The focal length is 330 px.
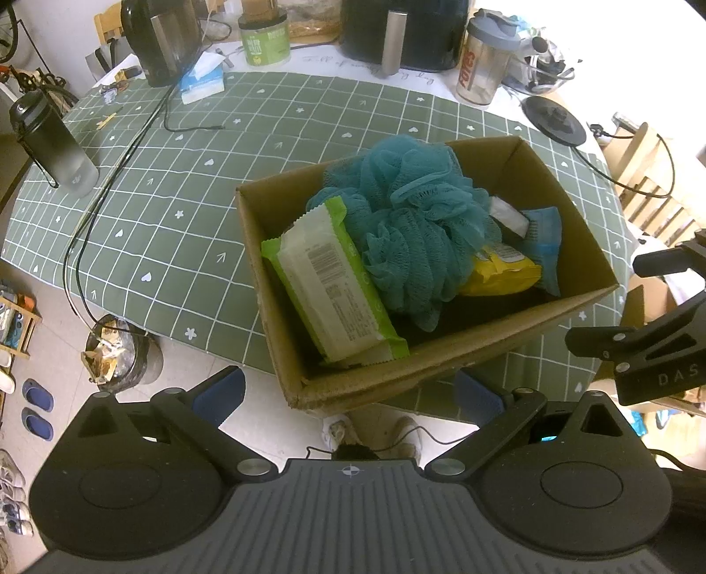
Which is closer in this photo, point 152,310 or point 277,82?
point 152,310

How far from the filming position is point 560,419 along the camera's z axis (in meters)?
0.076

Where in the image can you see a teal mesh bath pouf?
(412, 220)

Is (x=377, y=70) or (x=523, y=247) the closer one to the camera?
(x=523, y=247)

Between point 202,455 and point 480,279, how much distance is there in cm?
21.0

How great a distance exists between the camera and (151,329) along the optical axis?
13.61 inches

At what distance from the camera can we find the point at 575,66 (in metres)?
0.450

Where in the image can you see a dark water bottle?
(53, 141)

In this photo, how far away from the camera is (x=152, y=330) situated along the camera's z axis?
1.134ft

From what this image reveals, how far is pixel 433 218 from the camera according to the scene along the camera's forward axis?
191 millimetres

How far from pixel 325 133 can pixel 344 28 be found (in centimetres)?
28.7

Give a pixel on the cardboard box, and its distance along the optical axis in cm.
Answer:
[446,361], 18.4 cm

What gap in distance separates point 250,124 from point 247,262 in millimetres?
260

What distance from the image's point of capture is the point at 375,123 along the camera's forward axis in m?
0.474

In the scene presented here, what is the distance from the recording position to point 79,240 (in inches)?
15.34

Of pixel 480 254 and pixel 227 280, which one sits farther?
pixel 227 280

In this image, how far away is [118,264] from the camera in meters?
0.375

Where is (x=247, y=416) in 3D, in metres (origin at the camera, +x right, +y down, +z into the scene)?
(-0.331, 0.396, 0.975)

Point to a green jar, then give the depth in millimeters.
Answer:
(264, 42), 480 millimeters

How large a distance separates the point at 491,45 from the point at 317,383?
21.04 inches

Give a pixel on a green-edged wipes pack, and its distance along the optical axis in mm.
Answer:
(333, 285), 204 mm

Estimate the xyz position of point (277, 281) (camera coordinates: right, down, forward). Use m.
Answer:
(-0.051, -0.009, 0.228)
